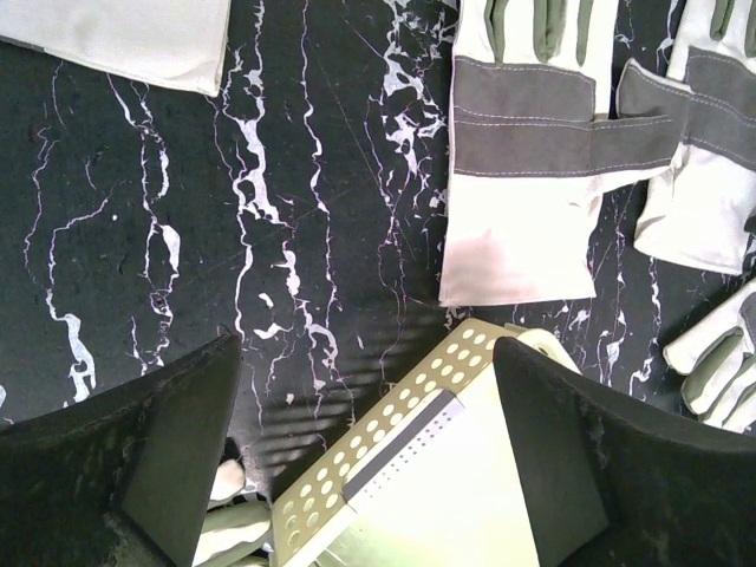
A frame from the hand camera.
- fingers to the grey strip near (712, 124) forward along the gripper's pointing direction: 25 cm
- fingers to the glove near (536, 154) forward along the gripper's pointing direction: 19 cm
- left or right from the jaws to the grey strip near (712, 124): right
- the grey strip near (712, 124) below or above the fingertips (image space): above
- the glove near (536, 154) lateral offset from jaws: right by 11 cm
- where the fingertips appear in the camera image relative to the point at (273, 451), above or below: above
